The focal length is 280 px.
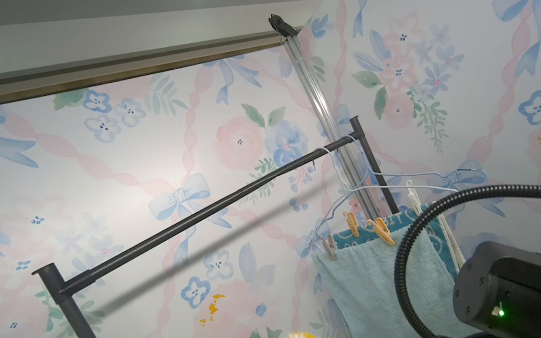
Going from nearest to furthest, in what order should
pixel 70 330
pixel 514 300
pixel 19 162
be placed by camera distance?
pixel 514 300 → pixel 70 330 → pixel 19 162

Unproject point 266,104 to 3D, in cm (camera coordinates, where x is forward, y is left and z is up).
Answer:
(85.6, 0.7, 17.5)

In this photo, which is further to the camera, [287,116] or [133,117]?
[287,116]

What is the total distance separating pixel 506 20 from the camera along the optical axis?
1.741 ft

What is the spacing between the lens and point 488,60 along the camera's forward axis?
1.874ft

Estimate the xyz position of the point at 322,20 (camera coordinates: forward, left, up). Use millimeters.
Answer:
(857, -158, 410)

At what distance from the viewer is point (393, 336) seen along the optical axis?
59.8cm

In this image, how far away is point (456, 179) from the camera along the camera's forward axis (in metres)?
0.696

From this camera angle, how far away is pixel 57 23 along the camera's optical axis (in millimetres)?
1862

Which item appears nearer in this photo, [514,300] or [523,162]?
[514,300]

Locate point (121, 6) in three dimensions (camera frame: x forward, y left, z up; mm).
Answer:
(1969, 939, 964)

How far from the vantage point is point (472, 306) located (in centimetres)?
21.6

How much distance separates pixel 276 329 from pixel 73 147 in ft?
1.936

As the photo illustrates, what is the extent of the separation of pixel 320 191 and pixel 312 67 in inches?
15.10

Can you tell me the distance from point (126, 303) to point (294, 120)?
0.622 metres

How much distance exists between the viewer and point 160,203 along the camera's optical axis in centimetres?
64.9

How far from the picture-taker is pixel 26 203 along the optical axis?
1.800ft

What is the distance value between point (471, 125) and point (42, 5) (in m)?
2.130

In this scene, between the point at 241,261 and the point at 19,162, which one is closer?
the point at 19,162

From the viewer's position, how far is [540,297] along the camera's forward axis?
0.196 metres

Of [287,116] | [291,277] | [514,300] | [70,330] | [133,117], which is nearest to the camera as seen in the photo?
[514,300]

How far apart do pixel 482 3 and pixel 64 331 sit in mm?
978

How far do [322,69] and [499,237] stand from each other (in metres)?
0.670
